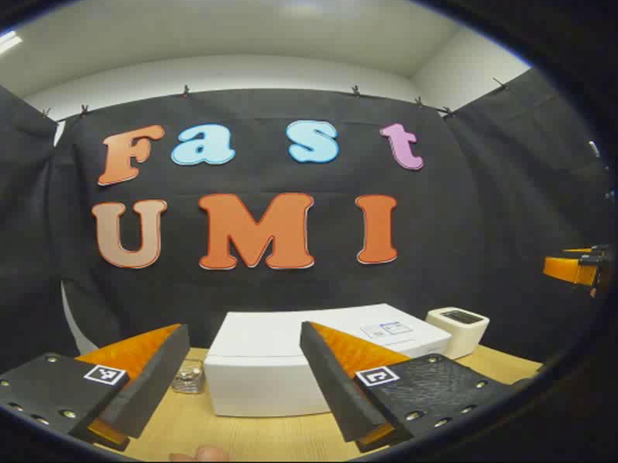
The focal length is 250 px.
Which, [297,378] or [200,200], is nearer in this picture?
[297,378]

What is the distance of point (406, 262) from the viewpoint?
79.1cm

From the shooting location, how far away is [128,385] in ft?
0.204

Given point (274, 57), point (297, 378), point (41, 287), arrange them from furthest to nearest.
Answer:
1. point (274, 57)
2. point (41, 287)
3. point (297, 378)

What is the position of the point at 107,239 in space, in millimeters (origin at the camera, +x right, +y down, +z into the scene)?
(-702, 36, 667)

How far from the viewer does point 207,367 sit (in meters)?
0.321

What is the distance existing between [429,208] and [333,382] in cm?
84.5

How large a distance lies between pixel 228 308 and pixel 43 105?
5.401ft

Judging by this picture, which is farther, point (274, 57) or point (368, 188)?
point (274, 57)

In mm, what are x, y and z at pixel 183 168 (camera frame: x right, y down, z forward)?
(-421, -255, 753)

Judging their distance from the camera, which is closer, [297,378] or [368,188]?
[297,378]

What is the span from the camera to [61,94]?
651 mm

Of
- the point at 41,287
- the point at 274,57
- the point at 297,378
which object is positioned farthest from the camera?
the point at 274,57

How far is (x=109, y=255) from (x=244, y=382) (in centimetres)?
71.5

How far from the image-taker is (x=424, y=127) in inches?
33.97

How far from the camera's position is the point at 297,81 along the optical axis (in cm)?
94.1

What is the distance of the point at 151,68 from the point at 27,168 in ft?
2.784

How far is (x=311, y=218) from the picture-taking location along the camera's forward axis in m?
0.792

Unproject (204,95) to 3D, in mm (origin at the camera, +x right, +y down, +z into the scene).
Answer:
(-384, -640, 811)

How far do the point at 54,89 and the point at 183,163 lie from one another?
1212 millimetres

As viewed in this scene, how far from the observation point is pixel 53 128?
2.002ft

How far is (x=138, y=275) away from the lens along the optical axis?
689mm

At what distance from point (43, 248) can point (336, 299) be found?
1.153m
